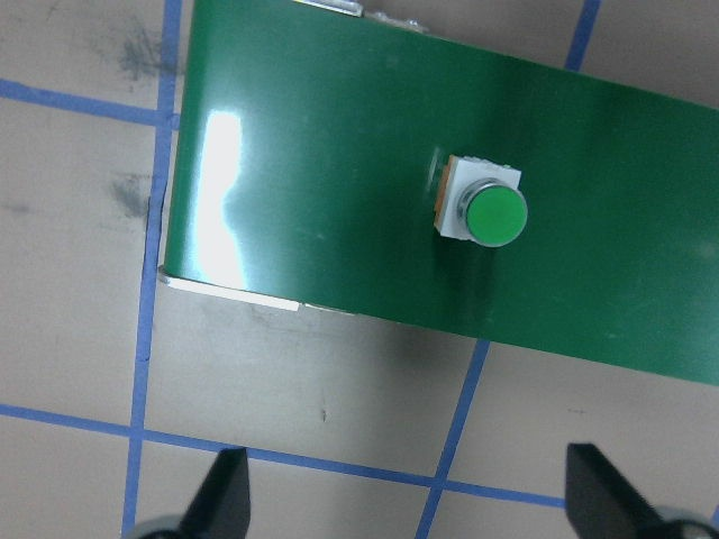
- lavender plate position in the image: Not visible
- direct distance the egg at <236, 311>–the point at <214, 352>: Not in this picture
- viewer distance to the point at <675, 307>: 12 in
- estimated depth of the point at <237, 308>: 14 in
